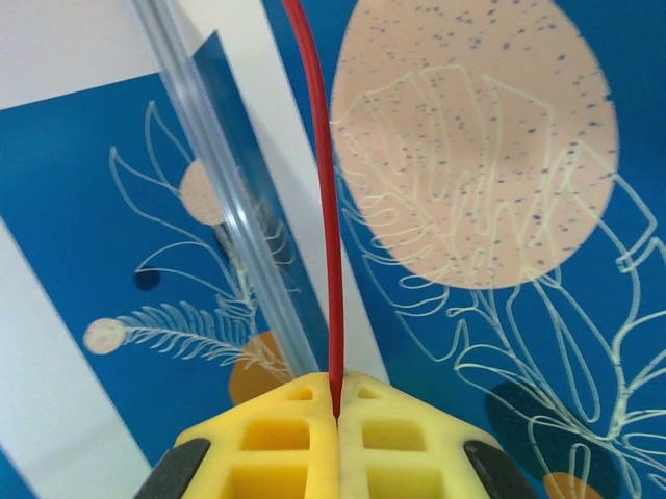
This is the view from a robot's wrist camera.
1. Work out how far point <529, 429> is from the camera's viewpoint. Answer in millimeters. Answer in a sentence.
The range from the camera to point <529, 429> is 336 millimetres.
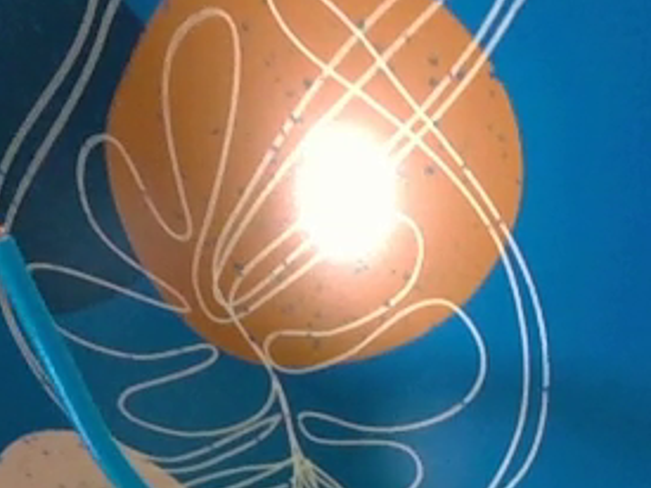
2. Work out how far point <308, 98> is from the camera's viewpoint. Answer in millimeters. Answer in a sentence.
The range from the camera to point <308, 98> is 339 millimetres.
